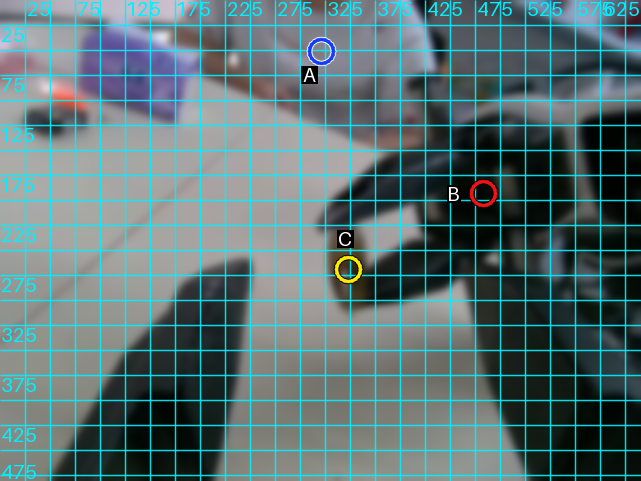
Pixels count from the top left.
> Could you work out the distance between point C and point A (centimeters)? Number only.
76.3
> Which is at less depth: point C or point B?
point C
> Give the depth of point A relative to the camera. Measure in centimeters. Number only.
77.9
